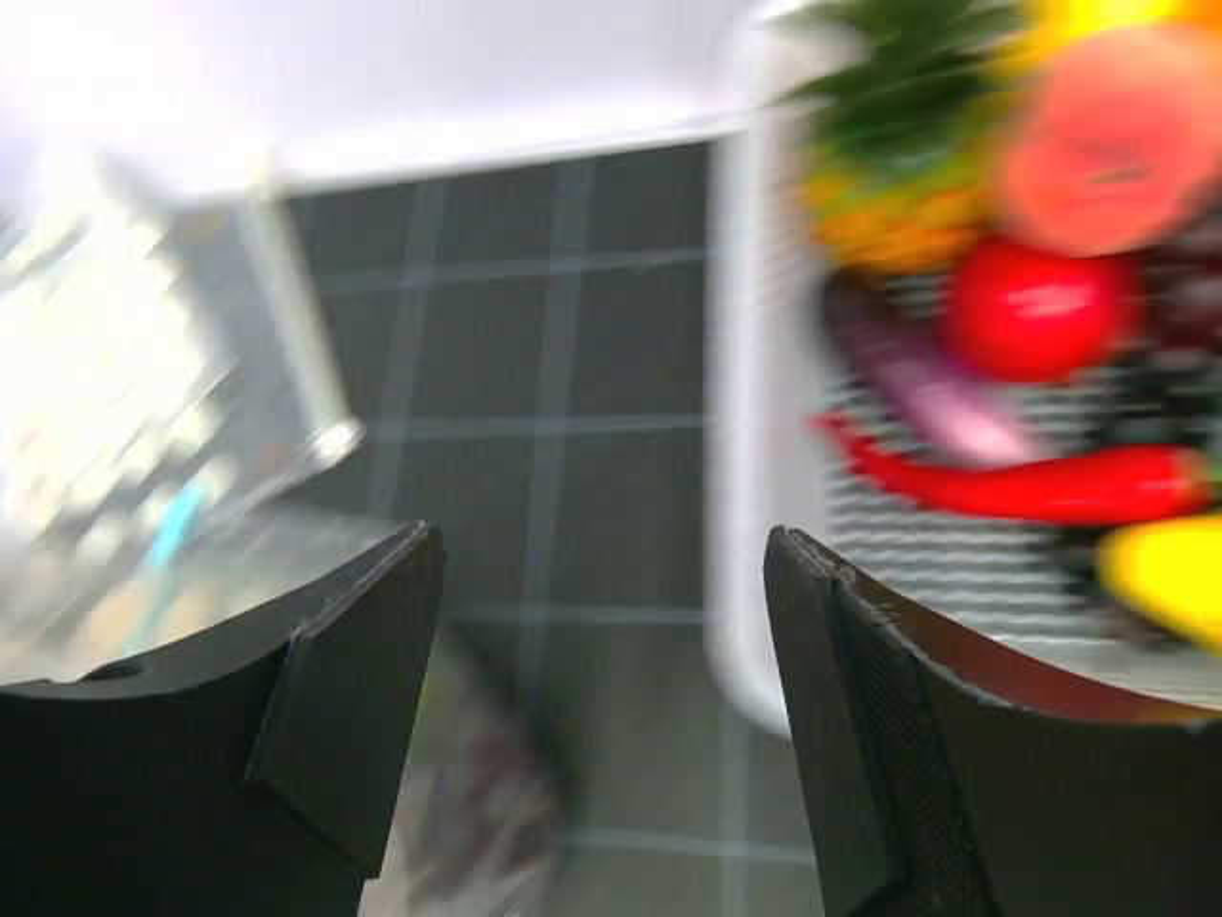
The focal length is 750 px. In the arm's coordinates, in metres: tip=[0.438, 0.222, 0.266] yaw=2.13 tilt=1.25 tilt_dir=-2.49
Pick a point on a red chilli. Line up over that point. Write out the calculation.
Red chilli: pixel (1041, 482)
Spot straight below the gripper: (732, 664)
Error right in the image ~ 0.138 m
Error up in the image ~ 0.066 m
Image right, in the arm's axes = (cos(yaw), sin(yaw)) = (cos(2.13), sin(2.13)) = (-0.531, 0.848)
Image up, in the arm's axes = (-sin(yaw), cos(yaw)) = (-0.848, -0.531)
Move = error right * image right + error up * image up = 0.138 * (-0.531, 0.848) + 0.066 * (-0.848, -0.531) = (-0.129, 0.082) m
Target = tip + move = (0.438, 0.222) + (-0.129, 0.082) = (0.309, 0.304) m
Length of the move = sqrt((-0.129)**2 + 0.082**2) = 0.153 m
Lined up to begin with (within 0.02 m)? 0.153 >= 0.02, so no
